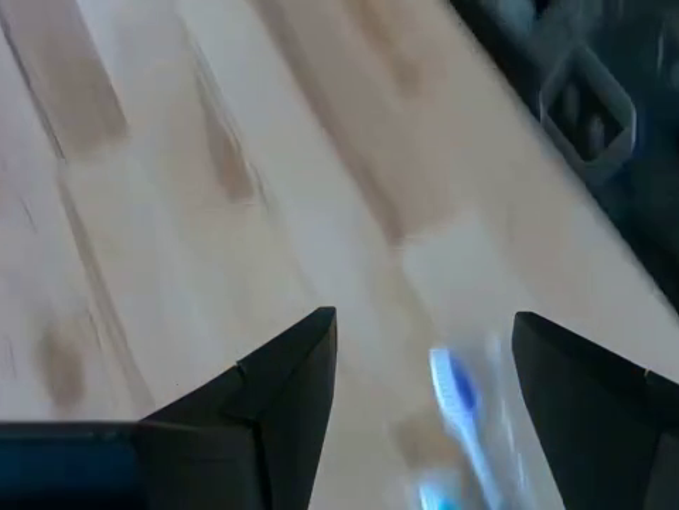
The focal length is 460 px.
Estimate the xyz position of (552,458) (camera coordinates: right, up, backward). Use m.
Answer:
(0.041, -0.039, -0.083)

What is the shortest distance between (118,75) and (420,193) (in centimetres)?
18.5

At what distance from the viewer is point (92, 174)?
251 millimetres

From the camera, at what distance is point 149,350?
0.217 m

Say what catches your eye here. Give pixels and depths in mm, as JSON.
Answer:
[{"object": "blue-white toothbrush", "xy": [453, 400], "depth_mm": 192}]

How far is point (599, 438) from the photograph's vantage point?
67 millimetres

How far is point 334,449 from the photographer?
0.632 ft

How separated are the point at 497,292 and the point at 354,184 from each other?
87mm

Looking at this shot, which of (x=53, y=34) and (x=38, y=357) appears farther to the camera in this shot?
(x=53, y=34)

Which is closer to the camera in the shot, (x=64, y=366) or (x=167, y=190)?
(x=64, y=366)

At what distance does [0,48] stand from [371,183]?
0.772ft

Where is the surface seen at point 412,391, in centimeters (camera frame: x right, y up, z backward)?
(3.2, -5.9, -19.6)

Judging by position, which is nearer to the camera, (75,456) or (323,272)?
(75,456)

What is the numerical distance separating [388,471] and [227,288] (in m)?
0.109

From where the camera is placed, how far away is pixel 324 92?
9.89 inches

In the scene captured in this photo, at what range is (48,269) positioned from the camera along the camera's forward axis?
236 mm

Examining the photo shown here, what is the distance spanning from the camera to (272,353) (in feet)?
0.270

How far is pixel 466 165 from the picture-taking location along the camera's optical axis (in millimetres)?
227
